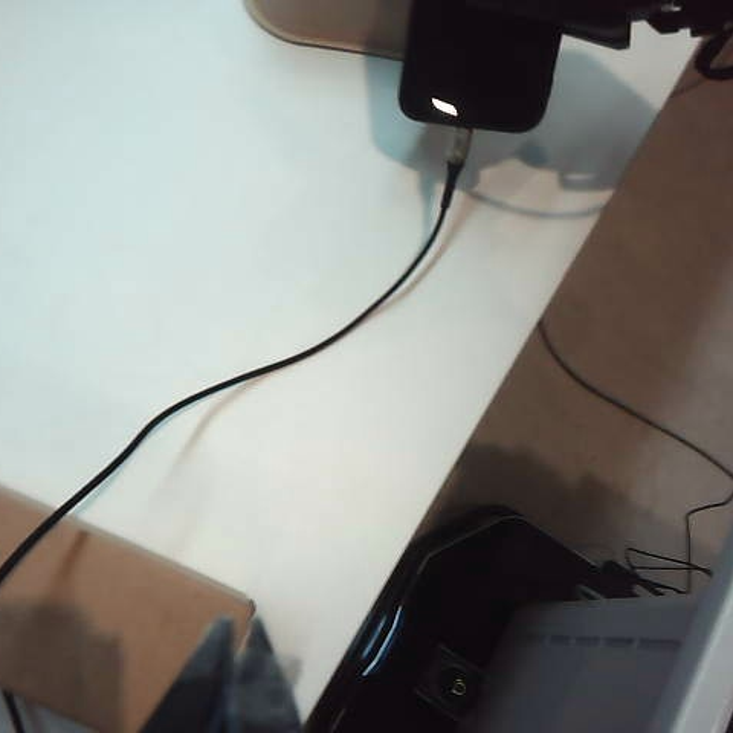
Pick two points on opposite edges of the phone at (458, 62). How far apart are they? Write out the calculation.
True size ≈ 9.0 cm
Edges: (406, 55), (552, 77)
Size in the image = √((552 - 406)² + (77 - 55)²) = 148 px
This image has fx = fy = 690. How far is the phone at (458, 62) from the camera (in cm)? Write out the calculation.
Depth = focal length · true size / size in the image = 690 · 9.0 / 148 = 42.0 cm
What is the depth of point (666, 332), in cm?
129.5
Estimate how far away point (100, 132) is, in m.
0.406
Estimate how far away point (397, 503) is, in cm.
37.5
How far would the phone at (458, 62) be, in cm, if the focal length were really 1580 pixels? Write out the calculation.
Depth = focal length · true size / size in the image = 1580 · 9.0 / 148 = 96.1 cm
